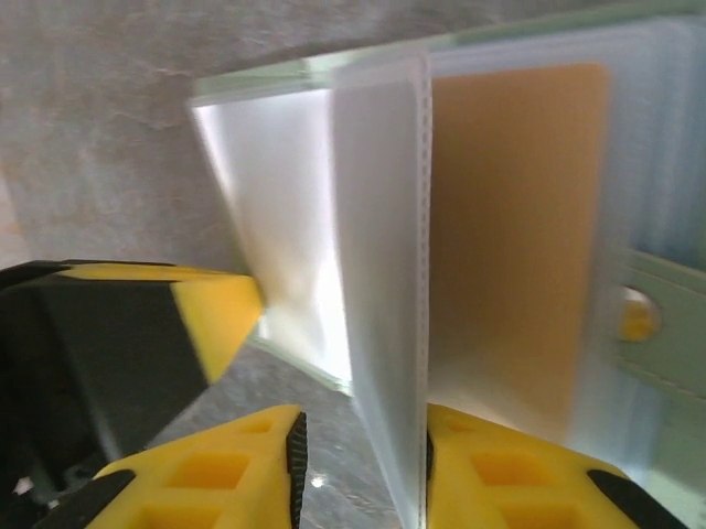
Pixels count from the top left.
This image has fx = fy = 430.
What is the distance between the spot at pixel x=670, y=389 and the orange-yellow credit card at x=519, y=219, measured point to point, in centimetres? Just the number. 4
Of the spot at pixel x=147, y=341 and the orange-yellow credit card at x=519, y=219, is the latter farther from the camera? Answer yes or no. No
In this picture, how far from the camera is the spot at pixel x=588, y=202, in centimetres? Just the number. 8
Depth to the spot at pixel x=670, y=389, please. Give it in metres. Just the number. 0.07
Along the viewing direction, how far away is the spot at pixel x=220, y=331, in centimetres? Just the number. 14
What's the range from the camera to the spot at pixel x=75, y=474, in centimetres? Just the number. 13
